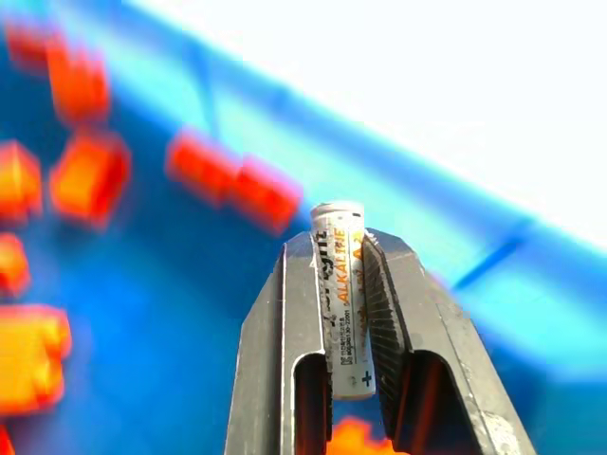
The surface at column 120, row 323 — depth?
approx. 6.4 in

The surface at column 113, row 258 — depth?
approx. 6.9 in

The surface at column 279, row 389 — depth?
approx. 2.2 in

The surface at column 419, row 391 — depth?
approx. 2.4 in

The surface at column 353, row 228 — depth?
approx. 3.7 in

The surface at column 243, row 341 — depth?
approx. 2.5 in

